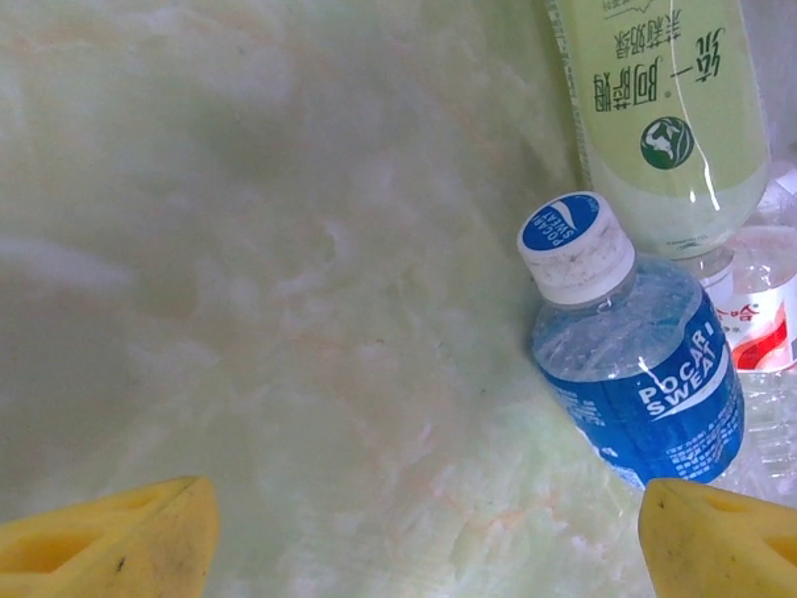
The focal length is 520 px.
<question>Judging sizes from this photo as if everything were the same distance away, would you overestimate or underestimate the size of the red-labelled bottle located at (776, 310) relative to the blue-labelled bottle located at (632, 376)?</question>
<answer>Underestimate</answer>
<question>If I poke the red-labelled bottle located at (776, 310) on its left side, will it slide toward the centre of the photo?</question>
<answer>No</answer>
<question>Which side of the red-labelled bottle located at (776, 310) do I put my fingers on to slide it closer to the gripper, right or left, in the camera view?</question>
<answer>Right</answer>
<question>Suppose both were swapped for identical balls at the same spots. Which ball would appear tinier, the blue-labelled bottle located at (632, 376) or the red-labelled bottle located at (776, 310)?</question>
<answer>The red-labelled bottle</answer>
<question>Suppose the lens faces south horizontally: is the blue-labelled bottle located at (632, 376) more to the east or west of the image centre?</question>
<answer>West</answer>
